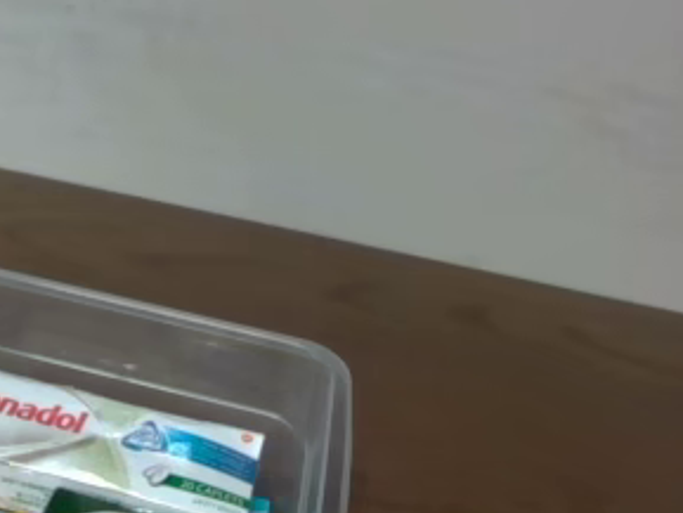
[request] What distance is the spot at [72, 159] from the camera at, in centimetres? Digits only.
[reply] 61.0
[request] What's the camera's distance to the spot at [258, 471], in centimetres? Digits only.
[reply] 29.4
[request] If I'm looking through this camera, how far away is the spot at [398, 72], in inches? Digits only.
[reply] 22.6
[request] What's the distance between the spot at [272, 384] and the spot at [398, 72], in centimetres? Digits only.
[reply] 33.9
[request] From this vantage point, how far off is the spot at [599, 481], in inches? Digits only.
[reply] 16.6
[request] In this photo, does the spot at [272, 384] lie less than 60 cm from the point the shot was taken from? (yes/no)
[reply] yes
